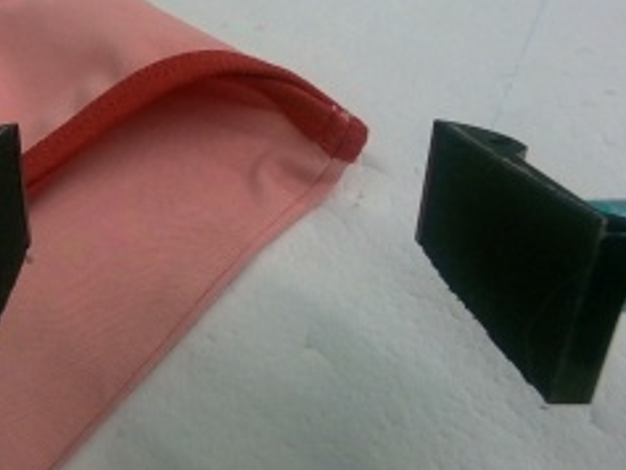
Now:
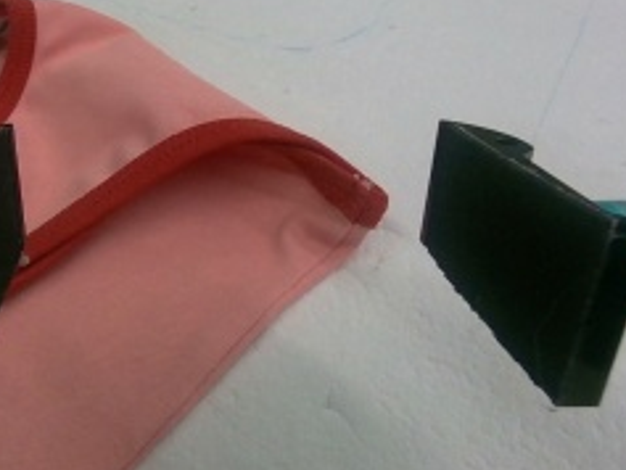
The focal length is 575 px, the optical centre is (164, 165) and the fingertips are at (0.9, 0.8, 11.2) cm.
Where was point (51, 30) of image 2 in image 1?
out of view
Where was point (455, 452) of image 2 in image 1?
[439, 387]
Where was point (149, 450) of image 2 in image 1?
[121, 397]
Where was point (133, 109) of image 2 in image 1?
[96, 45]
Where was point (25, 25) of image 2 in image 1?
out of view
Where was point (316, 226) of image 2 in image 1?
[293, 163]
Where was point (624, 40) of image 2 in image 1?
out of view
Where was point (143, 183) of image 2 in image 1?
[109, 122]
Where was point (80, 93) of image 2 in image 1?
[41, 32]
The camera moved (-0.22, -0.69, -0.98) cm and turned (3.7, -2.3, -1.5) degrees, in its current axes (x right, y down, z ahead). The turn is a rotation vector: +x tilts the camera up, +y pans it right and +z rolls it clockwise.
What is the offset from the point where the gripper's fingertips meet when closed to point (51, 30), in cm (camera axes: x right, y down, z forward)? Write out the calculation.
Same point in image 1: out of view, so can't triangulate
Estimated depth ~ 21.3 cm
Right of the camera = (x - centre x) * depth / focal length = (51 - 164) * 21.3 / 575 = -4.2 cm
Down from the camera = (y - centre y) * depth / focal length = (30 - 165) * 21.3 / 575 = -5.0 cm
Offset = (right, down, depth) - fingertips = (-4.2, -5.0, 21.3) - (0.9, 0.8, 11.2) = (-5.1, -5.8, 10.1) cm
Between the fingers? no
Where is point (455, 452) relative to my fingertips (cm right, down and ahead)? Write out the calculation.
Same point in image 1: (439, 387)
Lens distortion: small
With the camera's turn undone = (439, 387) rotated by (-3.7, 2.3, 1.5) degrees = (470, 444)
Disparity in x = 470 - 455 = 15 px
Pixels from centre = 470 - 164 = 306 px
Depth = (focal length * move right - pixels from centre * move ahead) / disparity = (575 * (-0.22) - 306 * (-0.98)) / 15 = (-126.5 - (-299.88)) / 15 = 173.38 / 15 = 11.6 cm
Right of the camera = (x - centre x) * depth / focal length = (455 - 164) * 11.6 / 575 = 5.9 cm
Down from the camera = (y - centre y) * depth / focal length = (452 - 165) * 11.6 / 575 = 5.8 cm
Offset = (right, down, depth) - fingertips = (5.9, 5.8, 11.6) - (0.9, 0.8, 11.2) = (5.0, 5.0, 0.4) cm
Between the fingers? no
